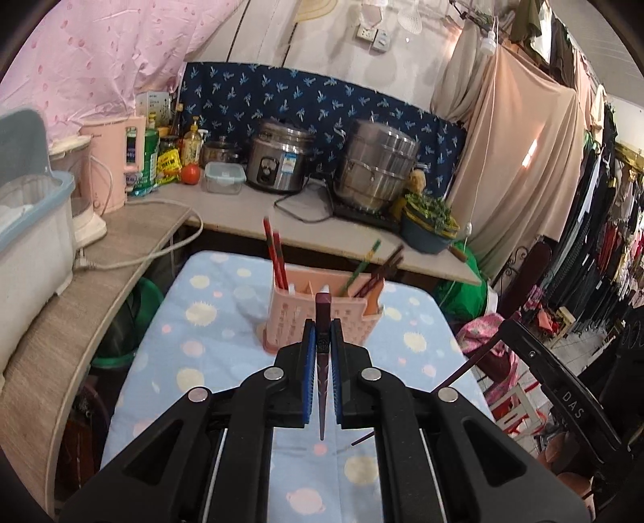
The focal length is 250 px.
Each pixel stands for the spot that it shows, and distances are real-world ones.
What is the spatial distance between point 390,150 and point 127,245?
31.68 inches

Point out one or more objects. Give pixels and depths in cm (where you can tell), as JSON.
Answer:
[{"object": "white bin", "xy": [32, 233]}, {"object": "pink perforated utensil holder", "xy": [293, 318], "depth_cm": 35.6}, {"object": "dark maroon chopstick", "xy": [322, 382]}, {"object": "rice cooker", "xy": [278, 161], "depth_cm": 82.3}, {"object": "steel steamer pot", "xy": [374, 169], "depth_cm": 78.4}, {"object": "pink kettle", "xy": [113, 165]}]

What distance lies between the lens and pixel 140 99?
62.2cm

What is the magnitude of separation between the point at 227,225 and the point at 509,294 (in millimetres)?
1526

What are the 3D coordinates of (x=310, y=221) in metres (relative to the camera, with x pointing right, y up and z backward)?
(-0.038, 0.130, -0.801)

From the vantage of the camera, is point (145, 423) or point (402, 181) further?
point (402, 181)

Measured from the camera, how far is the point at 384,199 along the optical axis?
2.865ft

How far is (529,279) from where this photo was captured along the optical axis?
42.61 inches

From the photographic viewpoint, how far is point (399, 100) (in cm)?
95.3

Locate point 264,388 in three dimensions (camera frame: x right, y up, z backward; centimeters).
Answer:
(-1.8, -4.0, -6.8)

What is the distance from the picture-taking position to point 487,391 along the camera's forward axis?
0.971 m

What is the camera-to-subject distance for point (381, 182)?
31.96 inches

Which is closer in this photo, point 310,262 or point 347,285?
point 347,285

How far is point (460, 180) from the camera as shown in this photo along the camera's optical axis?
1059 mm

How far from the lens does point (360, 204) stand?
87.9 cm

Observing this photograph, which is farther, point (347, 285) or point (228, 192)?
point (228, 192)

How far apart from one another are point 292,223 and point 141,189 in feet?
1.684

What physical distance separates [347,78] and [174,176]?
921 mm
